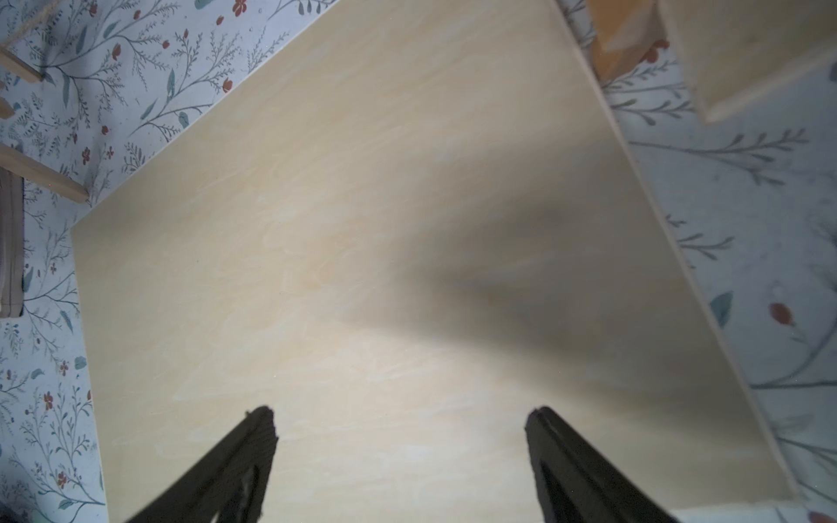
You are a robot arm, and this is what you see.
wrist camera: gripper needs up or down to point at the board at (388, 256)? up
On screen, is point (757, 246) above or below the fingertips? above
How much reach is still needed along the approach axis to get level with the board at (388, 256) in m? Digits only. 0.089
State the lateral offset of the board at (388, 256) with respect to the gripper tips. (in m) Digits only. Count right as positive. -0.011
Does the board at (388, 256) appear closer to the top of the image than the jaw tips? yes
